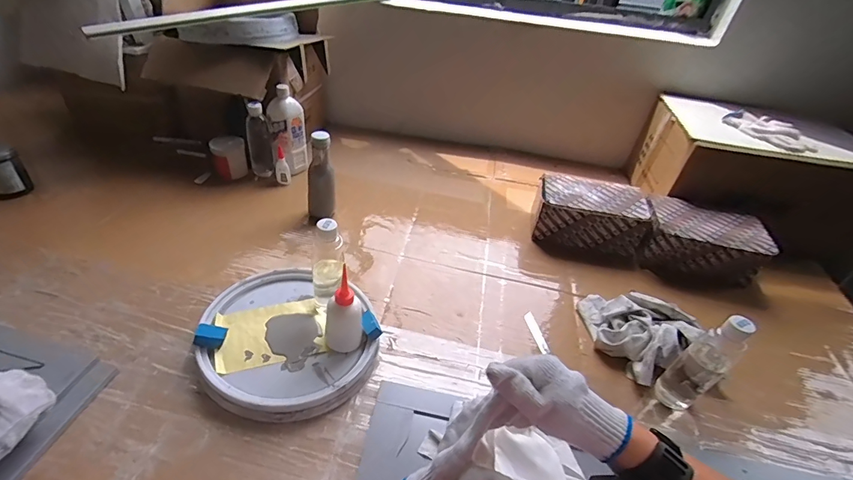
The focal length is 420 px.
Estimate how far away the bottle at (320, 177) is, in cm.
98.8
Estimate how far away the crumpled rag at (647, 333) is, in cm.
79.7
